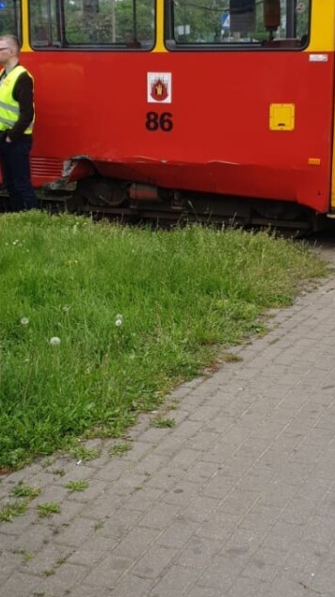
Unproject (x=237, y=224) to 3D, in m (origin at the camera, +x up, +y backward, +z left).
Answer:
(0.73, -10.59, -0.69)

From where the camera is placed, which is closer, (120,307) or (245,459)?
(245,459)

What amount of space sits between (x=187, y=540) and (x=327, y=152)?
232 inches

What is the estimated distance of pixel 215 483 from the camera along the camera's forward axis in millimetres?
4721

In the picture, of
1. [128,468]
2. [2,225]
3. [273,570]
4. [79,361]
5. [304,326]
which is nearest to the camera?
[273,570]

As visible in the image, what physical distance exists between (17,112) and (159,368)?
4833 millimetres

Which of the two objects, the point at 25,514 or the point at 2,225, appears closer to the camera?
the point at 25,514

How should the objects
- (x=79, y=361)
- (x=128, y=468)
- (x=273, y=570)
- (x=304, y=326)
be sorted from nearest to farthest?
(x=273, y=570), (x=128, y=468), (x=79, y=361), (x=304, y=326)

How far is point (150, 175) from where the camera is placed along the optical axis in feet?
34.3

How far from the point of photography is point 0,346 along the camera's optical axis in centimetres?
613

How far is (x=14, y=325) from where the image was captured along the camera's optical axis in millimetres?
6612

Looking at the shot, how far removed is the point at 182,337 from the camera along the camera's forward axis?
21.9 ft

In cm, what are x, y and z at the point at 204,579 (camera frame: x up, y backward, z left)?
(-103, -389, -14)

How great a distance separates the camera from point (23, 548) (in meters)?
4.10

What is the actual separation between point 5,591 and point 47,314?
3.20 m

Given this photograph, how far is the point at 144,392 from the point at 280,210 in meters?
4.80

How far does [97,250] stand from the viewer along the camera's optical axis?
27.5ft

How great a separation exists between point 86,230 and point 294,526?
17.6 ft

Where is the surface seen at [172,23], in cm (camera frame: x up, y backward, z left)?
(257, -993, -5)

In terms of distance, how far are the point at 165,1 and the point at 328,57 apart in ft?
5.54

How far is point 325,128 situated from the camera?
9423 millimetres

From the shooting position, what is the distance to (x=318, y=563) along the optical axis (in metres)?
4.01

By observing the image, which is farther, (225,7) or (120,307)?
(225,7)
